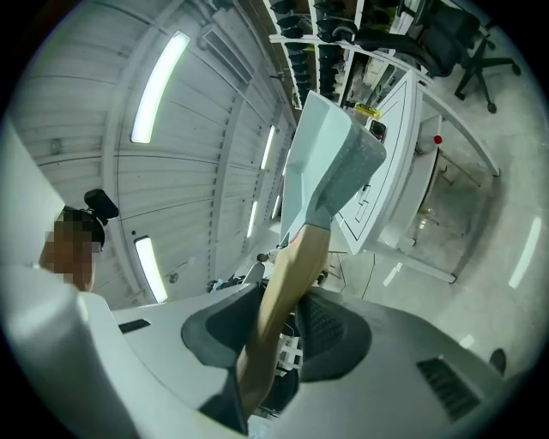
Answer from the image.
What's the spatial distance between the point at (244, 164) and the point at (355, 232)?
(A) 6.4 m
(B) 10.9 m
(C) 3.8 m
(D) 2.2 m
C
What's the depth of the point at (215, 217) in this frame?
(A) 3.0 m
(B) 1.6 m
A
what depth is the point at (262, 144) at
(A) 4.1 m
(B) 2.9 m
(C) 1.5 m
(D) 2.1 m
A
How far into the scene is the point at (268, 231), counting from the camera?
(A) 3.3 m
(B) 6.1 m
B
